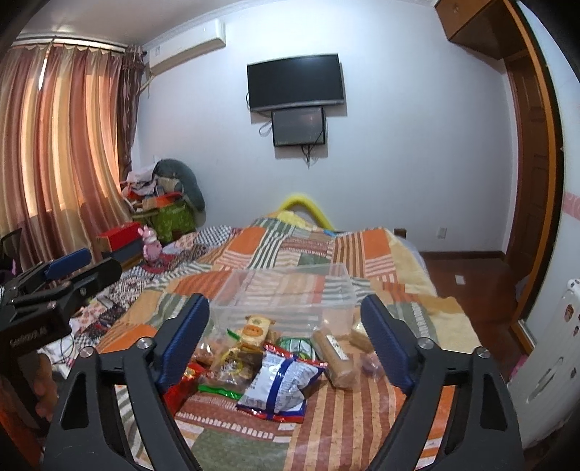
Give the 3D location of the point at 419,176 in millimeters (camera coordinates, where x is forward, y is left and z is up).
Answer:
(1480, -1073, 505)

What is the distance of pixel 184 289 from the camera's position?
1.768 feet

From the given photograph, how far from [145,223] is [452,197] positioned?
2587 mm

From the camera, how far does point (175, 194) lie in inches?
67.26

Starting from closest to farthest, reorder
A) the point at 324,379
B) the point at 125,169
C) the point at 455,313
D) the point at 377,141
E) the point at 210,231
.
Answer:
the point at 324,379 → the point at 455,313 → the point at 210,231 → the point at 377,141 → the point at 125,169

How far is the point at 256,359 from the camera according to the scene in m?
0.28

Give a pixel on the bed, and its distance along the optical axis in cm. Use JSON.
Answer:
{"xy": [363, 254], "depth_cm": 78.5}

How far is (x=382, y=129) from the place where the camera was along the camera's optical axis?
142.1 centimetres

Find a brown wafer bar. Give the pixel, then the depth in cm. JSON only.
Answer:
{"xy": [335, 357], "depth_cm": 27.7}

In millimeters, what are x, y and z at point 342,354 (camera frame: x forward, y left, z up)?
(280, -83, -161)

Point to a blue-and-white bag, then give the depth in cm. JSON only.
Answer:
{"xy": [283, 380], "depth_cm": 22.9}

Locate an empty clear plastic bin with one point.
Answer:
[286,294]

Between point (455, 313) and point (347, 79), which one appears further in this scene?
point (347, 79)

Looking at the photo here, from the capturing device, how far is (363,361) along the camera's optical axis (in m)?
0.29

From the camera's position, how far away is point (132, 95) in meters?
1.55

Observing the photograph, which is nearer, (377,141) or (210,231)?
(210,231)

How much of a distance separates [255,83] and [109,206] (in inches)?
63.03

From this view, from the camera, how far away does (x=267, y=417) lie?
211 millimetres

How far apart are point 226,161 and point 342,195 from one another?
1.01m

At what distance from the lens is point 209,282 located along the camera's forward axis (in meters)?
0.56

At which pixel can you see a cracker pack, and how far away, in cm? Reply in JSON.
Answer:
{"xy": [256, 328], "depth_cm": 31.6}

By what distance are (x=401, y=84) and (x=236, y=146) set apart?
4.744ft
